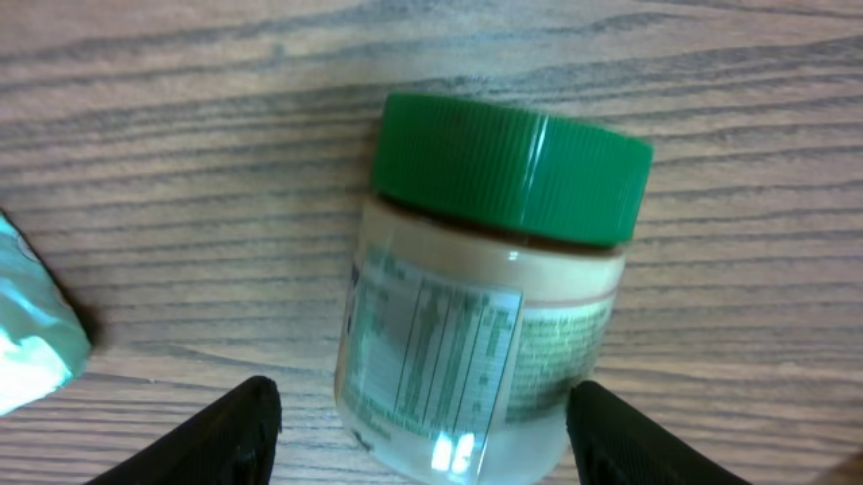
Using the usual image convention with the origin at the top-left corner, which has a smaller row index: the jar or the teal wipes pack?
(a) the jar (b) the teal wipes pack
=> a
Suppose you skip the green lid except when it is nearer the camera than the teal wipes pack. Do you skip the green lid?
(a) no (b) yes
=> a
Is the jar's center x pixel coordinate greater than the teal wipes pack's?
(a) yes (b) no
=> a
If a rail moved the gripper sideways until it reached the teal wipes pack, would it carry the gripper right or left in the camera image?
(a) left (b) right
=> a
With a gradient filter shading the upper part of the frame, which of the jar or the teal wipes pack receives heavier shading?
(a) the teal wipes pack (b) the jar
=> b
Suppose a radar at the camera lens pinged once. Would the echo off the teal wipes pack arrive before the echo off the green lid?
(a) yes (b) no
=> b
